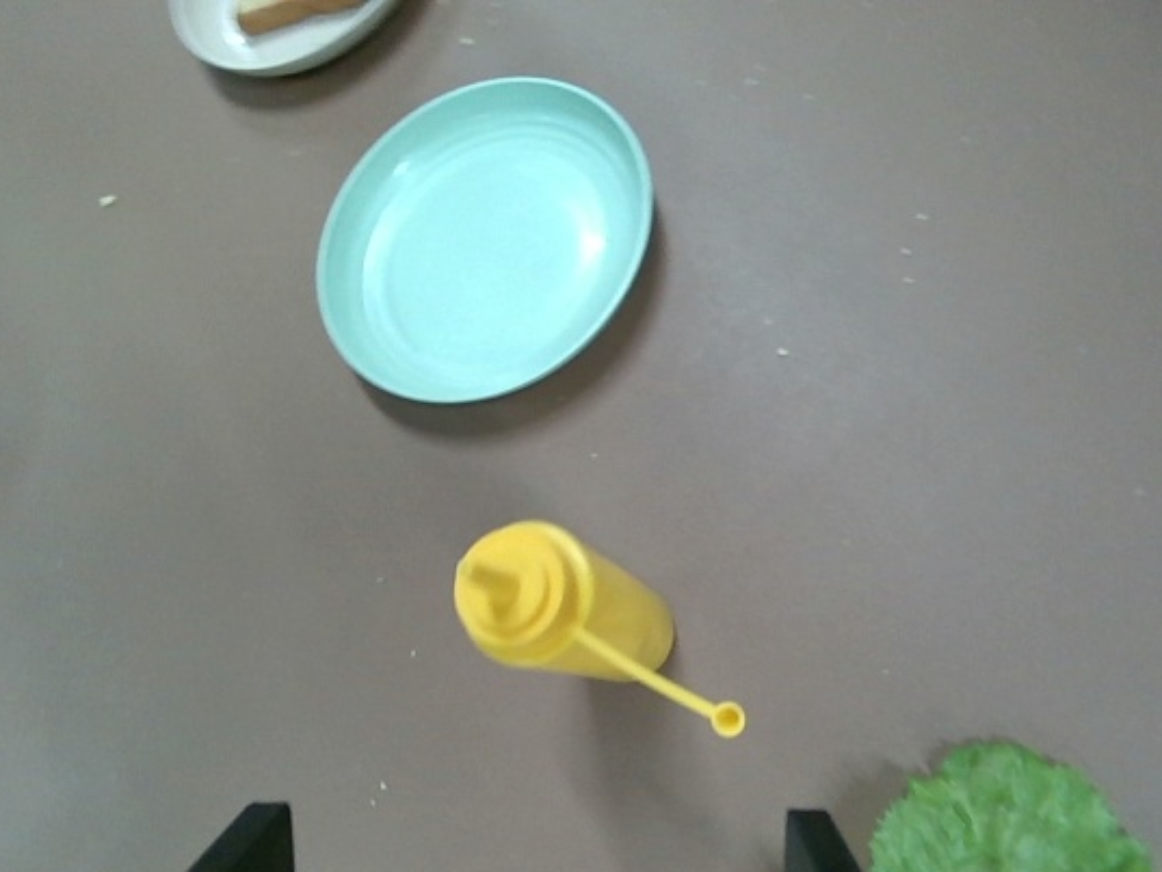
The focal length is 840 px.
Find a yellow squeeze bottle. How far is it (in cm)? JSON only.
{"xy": [542, 604], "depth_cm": 25.9}
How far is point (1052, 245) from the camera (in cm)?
38.8
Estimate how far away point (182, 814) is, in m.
0.45
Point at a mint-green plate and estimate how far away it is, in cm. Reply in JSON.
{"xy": [490, 228], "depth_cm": 48.1}
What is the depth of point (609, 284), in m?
0.44
